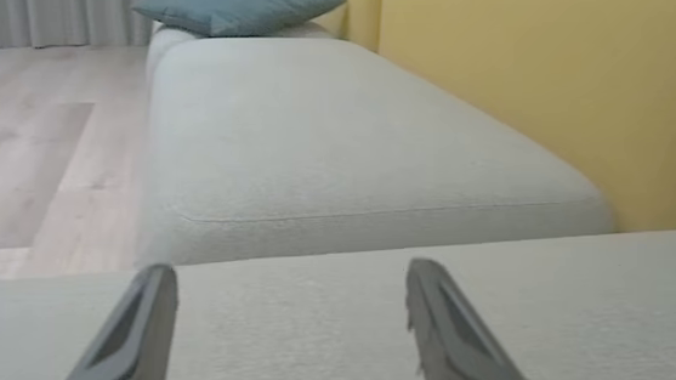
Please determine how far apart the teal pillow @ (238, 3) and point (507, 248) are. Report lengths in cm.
136.0 cm
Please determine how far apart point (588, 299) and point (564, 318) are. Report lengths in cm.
3.4 cm
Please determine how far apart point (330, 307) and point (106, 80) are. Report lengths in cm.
255.7 cm
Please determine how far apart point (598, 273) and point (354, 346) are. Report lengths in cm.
21.3 cm
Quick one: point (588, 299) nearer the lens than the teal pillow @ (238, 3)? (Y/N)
Y
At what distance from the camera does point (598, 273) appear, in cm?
45.2 cm
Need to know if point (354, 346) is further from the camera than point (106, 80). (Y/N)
N
